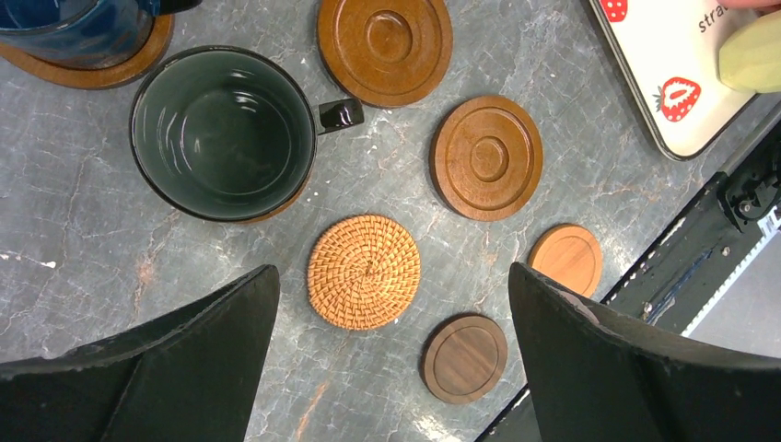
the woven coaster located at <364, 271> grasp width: 9.7 centimetres
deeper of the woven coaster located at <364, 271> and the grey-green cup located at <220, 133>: the woven coaster
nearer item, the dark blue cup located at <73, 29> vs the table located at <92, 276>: the dark blue cup
